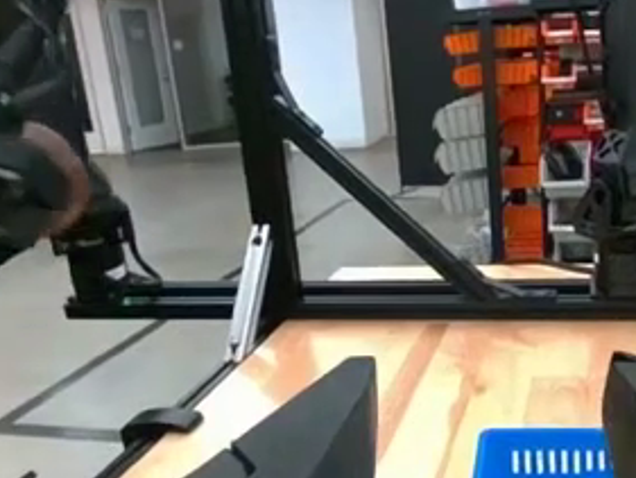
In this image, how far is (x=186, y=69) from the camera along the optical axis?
5.231 metres

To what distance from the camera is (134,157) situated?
18.040 feet

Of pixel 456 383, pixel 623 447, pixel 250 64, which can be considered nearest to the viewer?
pixel 623 447

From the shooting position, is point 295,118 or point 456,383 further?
point 295,118

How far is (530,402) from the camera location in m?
0.541

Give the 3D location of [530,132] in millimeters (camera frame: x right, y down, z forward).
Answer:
(746, -372, 2483)

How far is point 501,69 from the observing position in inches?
97.80

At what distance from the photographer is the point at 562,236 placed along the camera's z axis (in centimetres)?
243.8

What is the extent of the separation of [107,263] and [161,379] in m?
2.017

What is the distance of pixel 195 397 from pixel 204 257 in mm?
2829

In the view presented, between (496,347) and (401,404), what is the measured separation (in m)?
0.127

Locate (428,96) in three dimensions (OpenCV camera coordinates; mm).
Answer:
(672, -849, 4326)

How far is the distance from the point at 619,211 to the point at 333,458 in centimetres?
64.5

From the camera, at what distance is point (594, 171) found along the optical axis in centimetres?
67.8

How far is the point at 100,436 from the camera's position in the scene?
2420mm

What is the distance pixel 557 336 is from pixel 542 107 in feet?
6.251

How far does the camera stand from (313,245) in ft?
11.925

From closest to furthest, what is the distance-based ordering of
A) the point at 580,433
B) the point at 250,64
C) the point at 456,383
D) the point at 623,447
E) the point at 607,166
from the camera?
the point at 623,447
the point at 580,433
the point at 456,383
the point at 607,166
the point at 250,64

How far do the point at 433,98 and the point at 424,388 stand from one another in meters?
3.888

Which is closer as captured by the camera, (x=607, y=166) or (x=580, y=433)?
(x=580, y=433)

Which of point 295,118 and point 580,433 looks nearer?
point 580,433

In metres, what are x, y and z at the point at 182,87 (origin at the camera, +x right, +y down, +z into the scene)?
(-0.917, -1.051, 5.272)

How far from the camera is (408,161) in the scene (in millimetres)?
4509
